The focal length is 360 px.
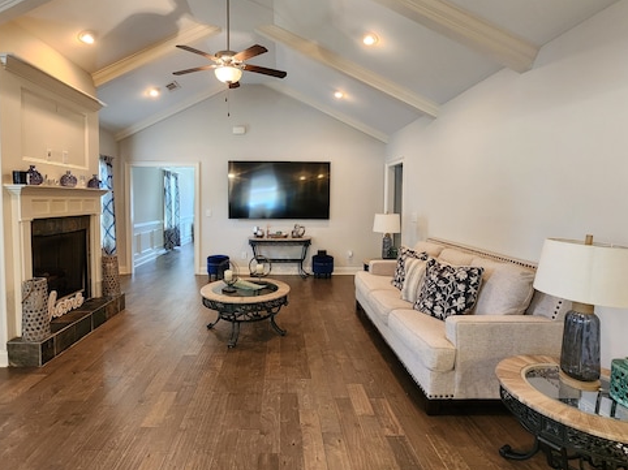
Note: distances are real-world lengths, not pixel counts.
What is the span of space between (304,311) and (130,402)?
2.47 metres

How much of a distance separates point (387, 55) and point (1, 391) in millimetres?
4517

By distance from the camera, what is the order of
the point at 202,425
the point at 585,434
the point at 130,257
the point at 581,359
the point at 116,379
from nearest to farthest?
the point at 585,434 < the point at 581,359 < the point at 202,425 < the point at 116,379 < the point at 130,257

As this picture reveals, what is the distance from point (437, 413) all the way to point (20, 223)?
3569mm

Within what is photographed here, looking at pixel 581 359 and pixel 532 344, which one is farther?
pixel 532 344

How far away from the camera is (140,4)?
333cm

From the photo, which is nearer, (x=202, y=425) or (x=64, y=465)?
(x=64, y=465)

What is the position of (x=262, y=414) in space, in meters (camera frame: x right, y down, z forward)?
(-0.35, 1.17, 2.42)

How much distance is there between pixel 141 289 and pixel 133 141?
2.80m

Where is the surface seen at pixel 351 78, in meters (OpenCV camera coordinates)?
(0.47, -2.07, 4.75)

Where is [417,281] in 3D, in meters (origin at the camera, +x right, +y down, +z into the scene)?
(0.92, 0.42, 3.44)

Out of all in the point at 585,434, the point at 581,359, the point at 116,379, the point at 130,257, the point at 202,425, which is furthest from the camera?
the point at 130,257

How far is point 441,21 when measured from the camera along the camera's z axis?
2752mm

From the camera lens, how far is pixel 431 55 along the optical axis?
3537 mm

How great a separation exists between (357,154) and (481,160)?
3338 millimetres

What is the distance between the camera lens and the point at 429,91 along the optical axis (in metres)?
4.34

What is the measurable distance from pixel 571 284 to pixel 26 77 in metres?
4.21

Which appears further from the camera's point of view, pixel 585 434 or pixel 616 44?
pixel 616 44

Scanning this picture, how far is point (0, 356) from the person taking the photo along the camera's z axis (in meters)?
2.89

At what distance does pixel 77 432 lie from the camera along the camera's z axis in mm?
2131

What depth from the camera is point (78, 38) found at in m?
3.38

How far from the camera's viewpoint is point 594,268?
1745 mm

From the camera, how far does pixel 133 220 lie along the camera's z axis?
680cm
